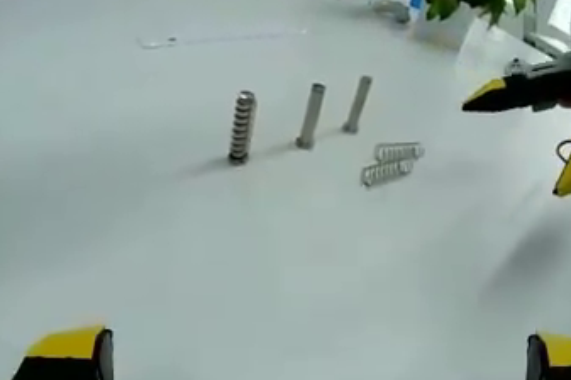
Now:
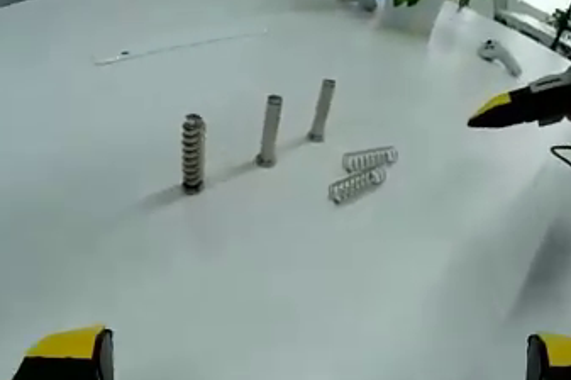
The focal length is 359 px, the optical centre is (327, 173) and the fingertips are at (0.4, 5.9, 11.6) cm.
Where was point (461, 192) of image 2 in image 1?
[480, 189]
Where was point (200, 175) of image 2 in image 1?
[246, 148]
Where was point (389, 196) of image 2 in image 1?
[415, 186]
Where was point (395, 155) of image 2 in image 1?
[422, 150]
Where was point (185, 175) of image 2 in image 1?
[232, 147]
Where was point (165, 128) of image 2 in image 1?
[209, 108]
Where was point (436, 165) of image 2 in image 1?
[459, 163]
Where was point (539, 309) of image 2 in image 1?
[547, 304]
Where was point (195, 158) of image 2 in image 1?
[244, 131]
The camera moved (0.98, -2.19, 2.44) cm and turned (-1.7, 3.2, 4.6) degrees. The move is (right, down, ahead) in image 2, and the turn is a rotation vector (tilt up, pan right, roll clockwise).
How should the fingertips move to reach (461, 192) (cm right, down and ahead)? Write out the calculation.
Match in image 1: (480, 189)
Lens distortion: small
Corrected for the turn = (480, 189) rotated by (1.7, -3.2, -4.6) degrees = (457, 167)
Parallax in y = 167 - 192 = -25 px
Pixels from centre = 167 - 173 = -6 px
Depth = (focal length * move down - pixels from centre * move ahead) / parallax = (359 * (-2.19) - (-6) * 2.44) / (-25) = (-786.21 - (-14.64)) / (-25) = -771.57 / (-25) = 30.9 cm
Right of the camera: about 12.1 cm
Down from the camera: about 1.7 cm
From the fingertips = (right, down, depth) - fingertips = (12.1, 1.7, 30.9) - (0.4, 5.9, 11.6) = (11.7, -4.2, 19.3) cm
Between the fingers? no
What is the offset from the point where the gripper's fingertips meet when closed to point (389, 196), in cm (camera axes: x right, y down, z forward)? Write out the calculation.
Match in image 1: (415, 186)
Lens distortion: small
Corrected for the turn = (415, 186) rotated by (1.7, -3.2, -4.6) degrees = (394, 169)
Parallax in y = 169 - 196 = -27 px
Pixels from centre = 169 - 173 = -4 px
Depth = (focal length * move down - pixels from centre * move ahead) / parallax = (359 * (-2.19) - (-4) * 2.44) / (-27) = (-786.21 - (-9.76)) / (-27) = -776.45 / (-27) = 28.8 cm
Right of the camera = (x - centre x) * depth / focal length = (389 - 327) * 28.8 / 359 = 5.0 cm
Down from the camera = (y - centre y) * depth / focal length = (196 - 173) * 28.8 / 359 = 1.8 cm
From the fingertips = (right, down, depth) - fingertips = (5.0, 1.8, 28.8) - (0.4, 5.9, 11.6) = (4.6, -4.1, 17.2) cm
Between the fingers? no
